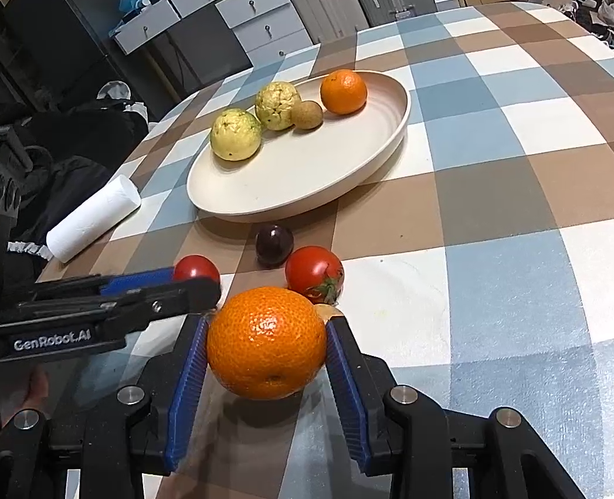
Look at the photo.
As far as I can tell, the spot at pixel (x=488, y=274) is 16.7 cm from the camera.
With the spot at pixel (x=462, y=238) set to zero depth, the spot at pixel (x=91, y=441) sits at -13.4 cm.
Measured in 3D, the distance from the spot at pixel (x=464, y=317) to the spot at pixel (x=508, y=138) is 14.6 cm.
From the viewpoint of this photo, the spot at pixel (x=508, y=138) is 22.2 cm away.
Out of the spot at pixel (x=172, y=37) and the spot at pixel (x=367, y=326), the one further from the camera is the spot at pixel (x=172, y=37).
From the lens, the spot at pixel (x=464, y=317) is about 15.8 cm away.
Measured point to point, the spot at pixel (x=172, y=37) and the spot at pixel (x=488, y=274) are 270.5 cm apart.
